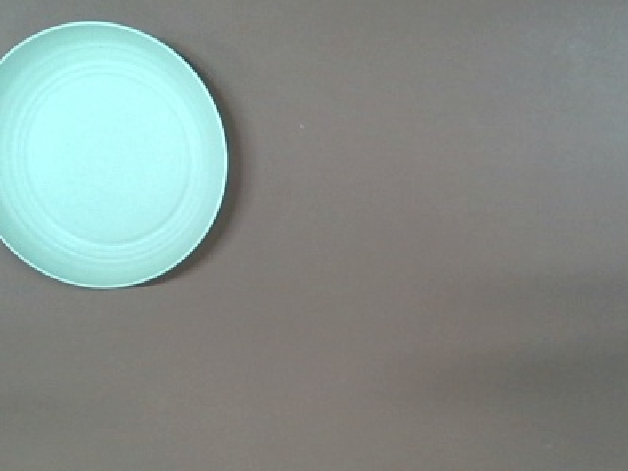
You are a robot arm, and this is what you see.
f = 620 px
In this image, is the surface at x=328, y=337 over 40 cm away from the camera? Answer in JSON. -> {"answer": true}
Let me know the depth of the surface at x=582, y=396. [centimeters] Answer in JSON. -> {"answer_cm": 57.2}
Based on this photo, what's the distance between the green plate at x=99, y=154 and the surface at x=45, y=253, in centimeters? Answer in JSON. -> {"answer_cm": 10.3}
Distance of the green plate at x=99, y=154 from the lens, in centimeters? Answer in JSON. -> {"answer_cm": 55.3}
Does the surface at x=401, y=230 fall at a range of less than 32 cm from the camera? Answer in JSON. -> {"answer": false}
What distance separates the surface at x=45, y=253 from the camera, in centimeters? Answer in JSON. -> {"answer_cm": 55.6}
